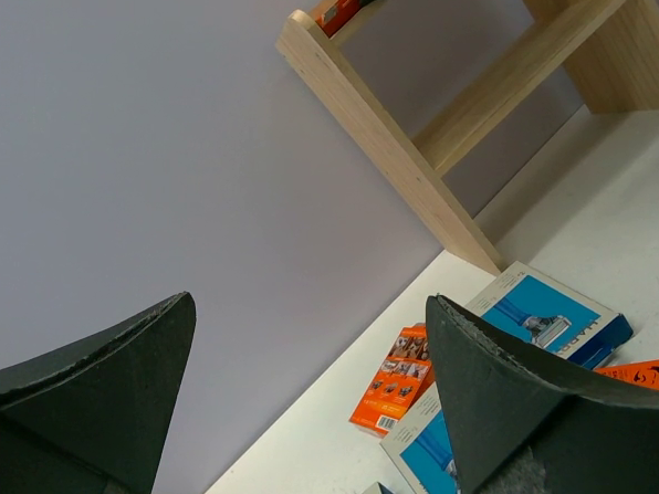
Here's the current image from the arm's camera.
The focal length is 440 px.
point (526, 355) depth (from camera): 3.6 inches
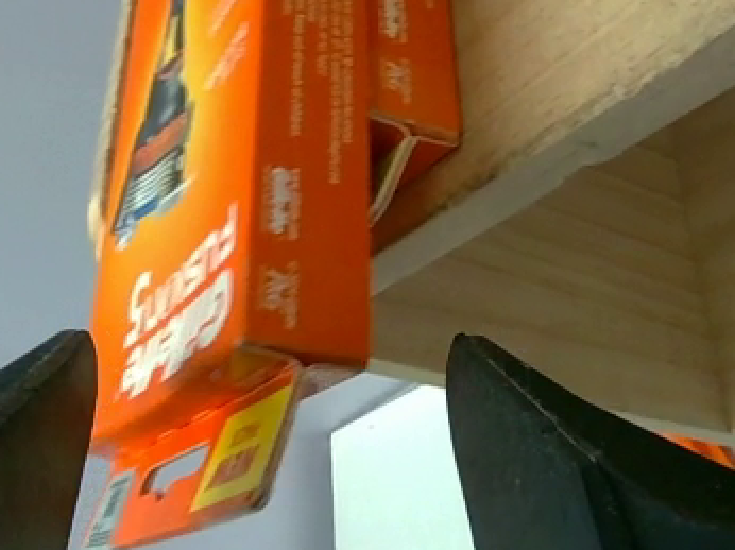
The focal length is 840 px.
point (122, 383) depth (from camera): 6.7 inches
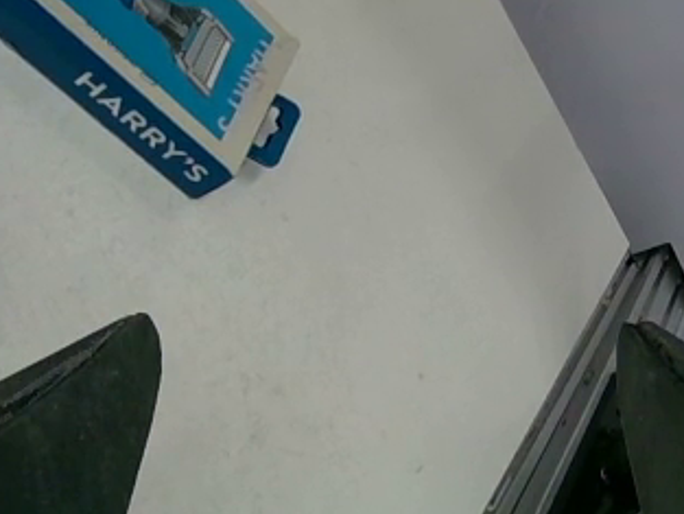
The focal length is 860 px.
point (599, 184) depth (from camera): 35.1 inches
